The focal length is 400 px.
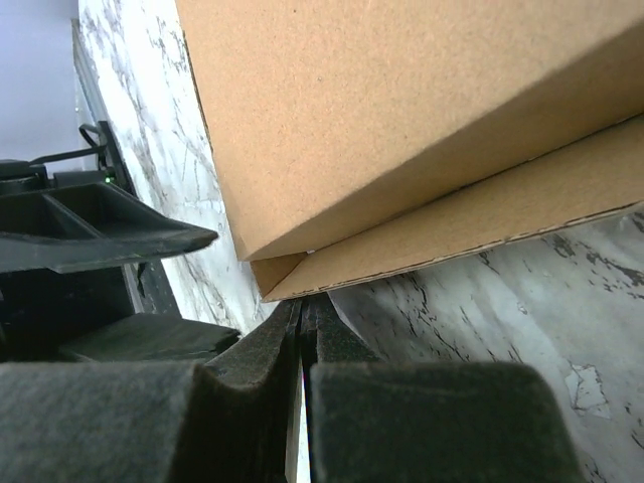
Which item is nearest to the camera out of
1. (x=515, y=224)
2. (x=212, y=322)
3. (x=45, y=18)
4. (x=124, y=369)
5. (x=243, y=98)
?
(x=124, y=369)

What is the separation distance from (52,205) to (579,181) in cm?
16.9

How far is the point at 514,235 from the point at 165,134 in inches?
11.27

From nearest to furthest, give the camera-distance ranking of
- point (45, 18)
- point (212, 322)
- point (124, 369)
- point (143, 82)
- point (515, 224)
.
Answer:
point (124, 369), point (515, 224), point (212, 322), point (143, 82), point (45, 18)

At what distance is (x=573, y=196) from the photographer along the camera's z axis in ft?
0.209

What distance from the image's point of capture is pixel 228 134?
0.121 m

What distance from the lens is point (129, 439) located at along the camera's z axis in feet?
0.098

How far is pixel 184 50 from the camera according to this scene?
0.779ft

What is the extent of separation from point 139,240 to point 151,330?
52 mm

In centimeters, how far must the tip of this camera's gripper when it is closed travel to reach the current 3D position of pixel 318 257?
2.0

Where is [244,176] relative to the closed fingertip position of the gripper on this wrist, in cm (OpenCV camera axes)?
(-1.7, -3.8, -3.2)

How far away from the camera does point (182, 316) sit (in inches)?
13.66

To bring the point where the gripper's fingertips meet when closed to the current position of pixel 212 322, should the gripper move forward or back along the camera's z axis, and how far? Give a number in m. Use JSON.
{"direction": "forward", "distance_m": 0.133}

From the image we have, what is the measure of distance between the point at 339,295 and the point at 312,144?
0.077m

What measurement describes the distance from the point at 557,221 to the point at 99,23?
0.511 meters

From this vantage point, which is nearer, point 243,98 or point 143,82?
point 243,98

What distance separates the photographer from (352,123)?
7.7 centimetres

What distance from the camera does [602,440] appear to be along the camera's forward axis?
0.084 meters

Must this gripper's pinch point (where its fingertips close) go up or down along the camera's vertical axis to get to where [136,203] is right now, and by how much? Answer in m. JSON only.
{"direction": "up", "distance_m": 0.034}

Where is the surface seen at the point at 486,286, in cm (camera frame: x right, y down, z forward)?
(4.1, 1.1, 10.0)

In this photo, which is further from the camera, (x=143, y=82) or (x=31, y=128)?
(x=31, y=128)

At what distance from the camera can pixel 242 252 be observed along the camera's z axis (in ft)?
0.422

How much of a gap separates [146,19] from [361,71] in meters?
0.287

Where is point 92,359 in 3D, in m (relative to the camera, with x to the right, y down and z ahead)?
(-0.081, 0.041, 0.138)

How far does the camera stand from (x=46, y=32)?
21.73 inches

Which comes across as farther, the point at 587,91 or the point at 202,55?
the point at 202,55

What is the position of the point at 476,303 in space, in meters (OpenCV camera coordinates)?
(0.040, 0.016, 0.104)
